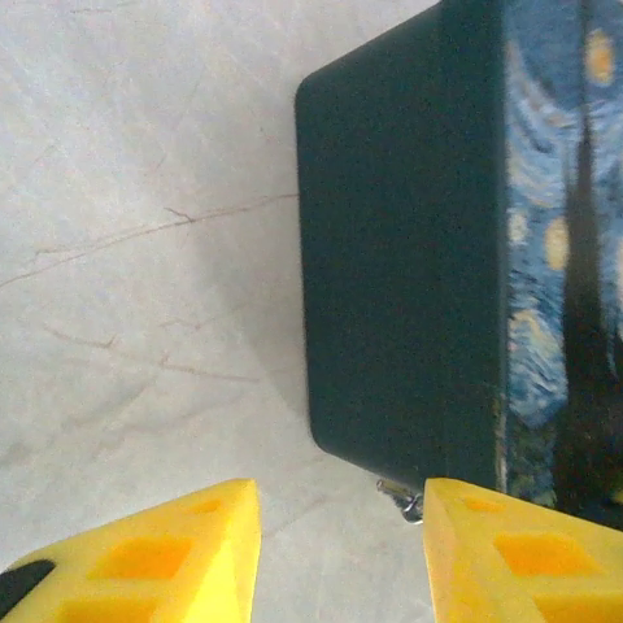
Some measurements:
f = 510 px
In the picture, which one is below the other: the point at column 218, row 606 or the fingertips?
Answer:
the point at column 218, row 606
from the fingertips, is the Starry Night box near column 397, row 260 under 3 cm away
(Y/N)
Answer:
N
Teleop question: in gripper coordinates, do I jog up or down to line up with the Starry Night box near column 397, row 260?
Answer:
up
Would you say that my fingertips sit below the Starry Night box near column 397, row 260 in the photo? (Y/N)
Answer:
Y
